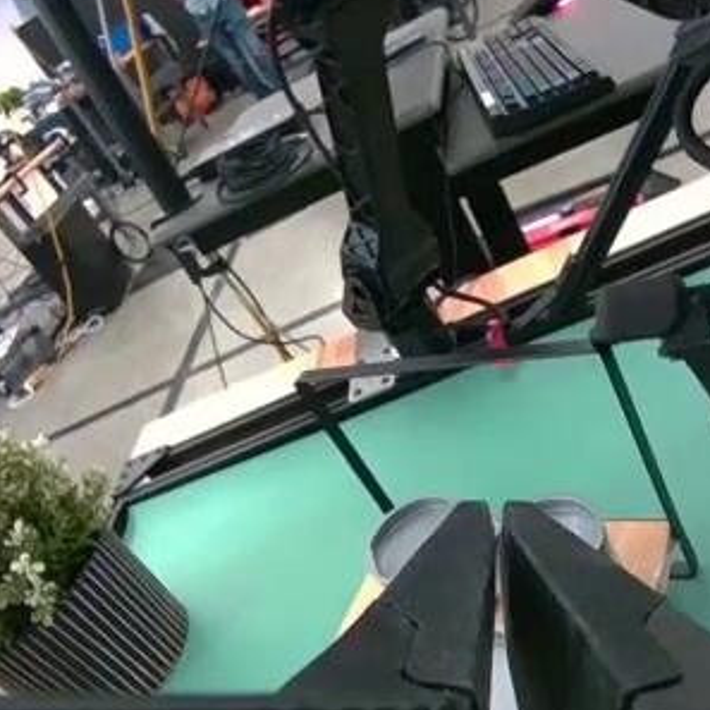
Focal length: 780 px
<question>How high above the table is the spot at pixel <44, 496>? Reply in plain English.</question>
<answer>It's 17.2 cm up.</answer>
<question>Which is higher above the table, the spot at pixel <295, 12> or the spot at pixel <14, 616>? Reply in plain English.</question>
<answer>It's the spot at pixel <295, 12>.</answer>
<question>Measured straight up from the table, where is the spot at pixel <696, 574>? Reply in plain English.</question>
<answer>It's 0.0 cm up.</answer>
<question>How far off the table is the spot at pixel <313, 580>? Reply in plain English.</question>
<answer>It's 0.0 cm up.</answer>
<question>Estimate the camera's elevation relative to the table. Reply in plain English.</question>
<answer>The camera is at 40.1 cm.</answer>
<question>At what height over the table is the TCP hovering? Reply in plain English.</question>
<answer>I'd estimate 32.2 cm.</answer>
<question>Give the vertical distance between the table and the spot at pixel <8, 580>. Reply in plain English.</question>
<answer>Its height is 16.5 cm.</answer>
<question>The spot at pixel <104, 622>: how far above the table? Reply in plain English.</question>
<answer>Its height is 8.4 cm.</answer>
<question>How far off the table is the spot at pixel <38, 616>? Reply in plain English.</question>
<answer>It's 13.5 cm up.</answer>
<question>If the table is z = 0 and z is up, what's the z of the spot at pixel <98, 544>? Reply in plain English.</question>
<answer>It's 12.0 cm up.</answer>
